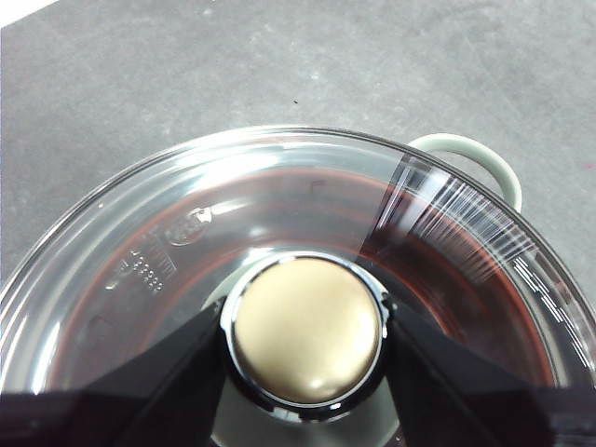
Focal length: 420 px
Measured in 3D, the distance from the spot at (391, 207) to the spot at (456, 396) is 13.8 cm.
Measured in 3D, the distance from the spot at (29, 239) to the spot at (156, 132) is 13.8 cm.
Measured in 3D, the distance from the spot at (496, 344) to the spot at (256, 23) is 41.3 cm.
